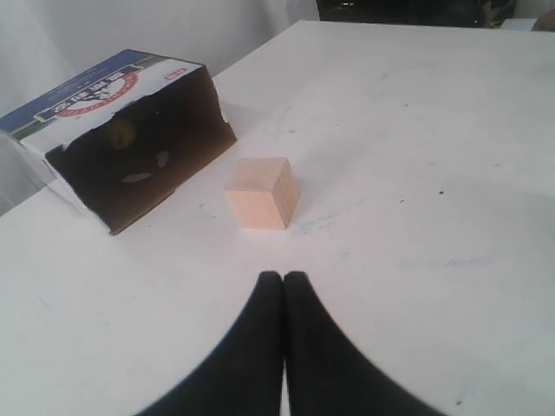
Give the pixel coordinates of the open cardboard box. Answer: (95, 86)
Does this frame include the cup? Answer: no
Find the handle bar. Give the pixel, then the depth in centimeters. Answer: handle bar not found
